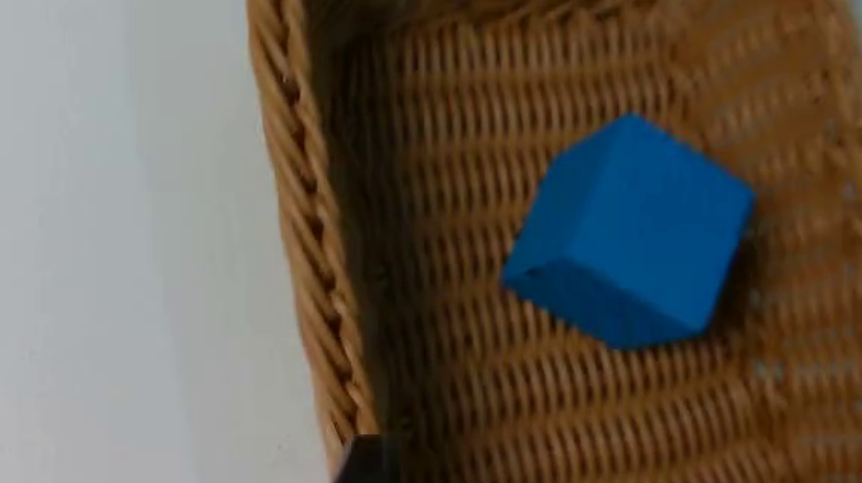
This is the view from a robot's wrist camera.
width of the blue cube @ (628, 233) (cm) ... 7.2
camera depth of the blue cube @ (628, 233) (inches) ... 11.1
